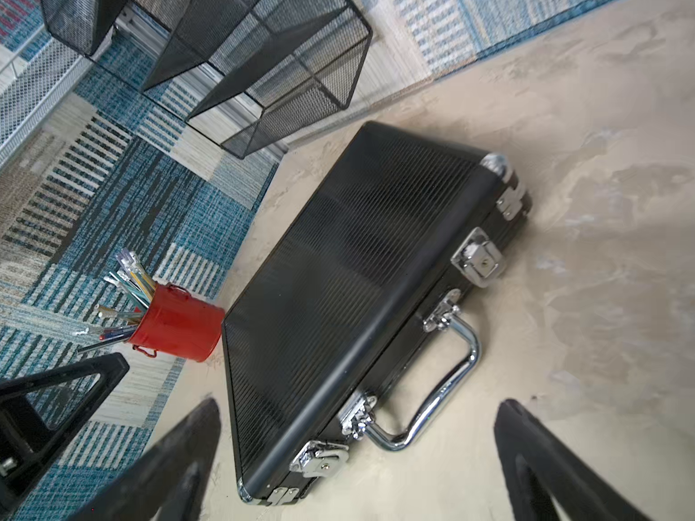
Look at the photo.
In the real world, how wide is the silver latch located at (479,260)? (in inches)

It measures about 1.1 inches.

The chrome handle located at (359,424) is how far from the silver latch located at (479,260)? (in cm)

Looks like 13.9 centimetres.

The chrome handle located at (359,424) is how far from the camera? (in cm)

It's about 22.0 centimetres away.

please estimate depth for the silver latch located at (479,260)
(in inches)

Its depth is about 8.1 inches.

